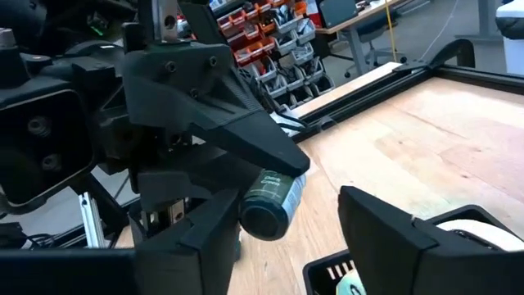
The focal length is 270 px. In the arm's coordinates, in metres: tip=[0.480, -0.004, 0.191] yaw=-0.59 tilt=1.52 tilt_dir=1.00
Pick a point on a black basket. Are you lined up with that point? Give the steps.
Black basket: pixel (324, 270)
Spot straight below the gripper: (289, 194)
Error right in the image ≈ -0.016 m (measured parallel to the ground, though from here the point appears right of the landing spot)
Error up in the image ≈ 0.070 m (measured parallel to the ground, though from here the point appears below the landing spot)
Image right, in the arm's axes = (cos(yaw), sin(yaw)) = (cos(-0.59), sin(-0.59)) = (0.831, -0.556)
Image up, in the arm's axes = (-sin(yaw), cos(yaw)) = (0.556, 0.831)
Move = error right × image right + error up × image up = -0.016 × (0.831, -0.556) + 0.070 × (0.556, 0.831) = (0.026, 0.067) m
Target = tip + move = (0.480, -0.004) + (0.026, 0.067) = (0.506, 0.063) m
Length of the move = √(0.026² + 0.067²) = 0.072 m
Lined up (within 0.02 m)? 0.072 ≥ 0.02, so no
